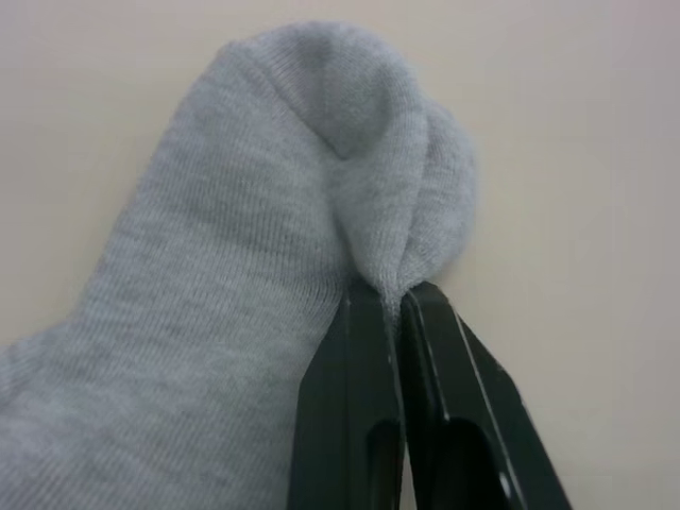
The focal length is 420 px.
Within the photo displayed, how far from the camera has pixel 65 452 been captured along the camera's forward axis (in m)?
0.068

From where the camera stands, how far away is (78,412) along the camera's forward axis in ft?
0.237

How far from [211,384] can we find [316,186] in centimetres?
4.8

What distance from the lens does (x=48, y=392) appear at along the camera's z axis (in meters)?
0.074

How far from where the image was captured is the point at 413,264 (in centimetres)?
8.5

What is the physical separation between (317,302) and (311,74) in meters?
0.055

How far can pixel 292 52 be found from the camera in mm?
100

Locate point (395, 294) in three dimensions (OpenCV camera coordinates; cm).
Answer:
(1.0, 0.8, 7.9)

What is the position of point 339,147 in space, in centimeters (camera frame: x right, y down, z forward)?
(0.0, -2.6, 10.1)

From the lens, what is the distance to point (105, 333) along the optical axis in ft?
0.257

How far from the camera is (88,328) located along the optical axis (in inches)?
3.07

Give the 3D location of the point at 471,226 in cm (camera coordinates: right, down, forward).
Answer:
(3.0, -0.6, 9.6)

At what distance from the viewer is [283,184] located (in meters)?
0.095

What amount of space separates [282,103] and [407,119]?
3.1 centimetres

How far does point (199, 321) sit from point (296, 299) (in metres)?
0.020

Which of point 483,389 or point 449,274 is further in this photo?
point 449,274

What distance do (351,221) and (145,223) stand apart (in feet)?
0.144

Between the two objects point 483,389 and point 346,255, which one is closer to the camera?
point 483,389

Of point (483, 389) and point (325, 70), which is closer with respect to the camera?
point (483, 389)

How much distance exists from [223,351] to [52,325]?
35 millimetres

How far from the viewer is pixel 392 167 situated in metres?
0.089
